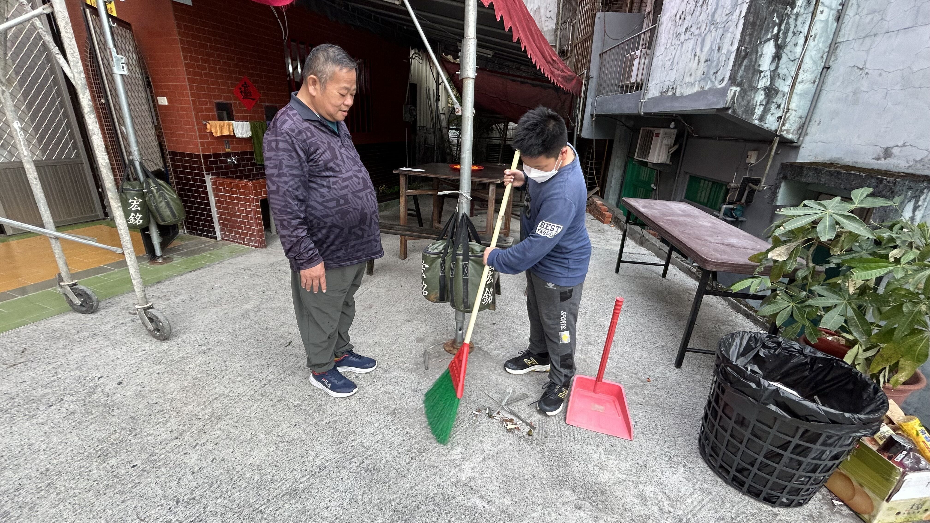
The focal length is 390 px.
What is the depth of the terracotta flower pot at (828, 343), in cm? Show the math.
Opposite edges: (804, 334), (846, 354)
Actual size ≈ 27.8 cm
Apparent size = sqrt((846 - 804)^2 + (354 - 334)^2) = 47 px
Distance = focal length * actual size / apparent size = 390 * 27.8 / 47 = 230.7 cm
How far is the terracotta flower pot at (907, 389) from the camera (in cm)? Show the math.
Opposite edges: (887, 397), (925, 378)
Actual size ≈ 22.6 cm
Apparent size = sqrt((925 - 887)^2 + (397 - 378)^2) = 42 px
Distance = focal length * actual size / apparent size = 390 * 22.6 / 42 = 209.9 cm
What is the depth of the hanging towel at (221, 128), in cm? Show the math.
Opposite edges: (206, 128), (233, 128)
Actual size ≈ 32.2 cm
Apparent size = 233 - 206 = 27 px
Distance = focal length * actual size / apparent size = 390 * 32.2 / 27 = 465.1 cm
